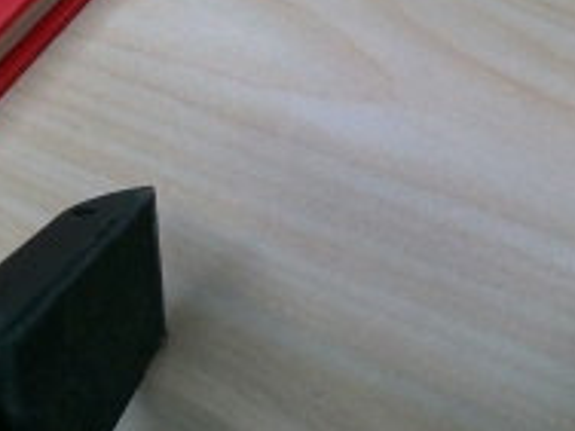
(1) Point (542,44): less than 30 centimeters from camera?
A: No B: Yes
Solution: B
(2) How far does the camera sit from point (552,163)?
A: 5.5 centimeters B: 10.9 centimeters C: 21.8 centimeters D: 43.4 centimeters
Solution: B
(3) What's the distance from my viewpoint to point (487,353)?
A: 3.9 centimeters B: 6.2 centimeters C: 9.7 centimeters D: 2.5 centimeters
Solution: C
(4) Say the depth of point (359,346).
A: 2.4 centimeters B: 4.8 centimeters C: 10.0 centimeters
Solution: C
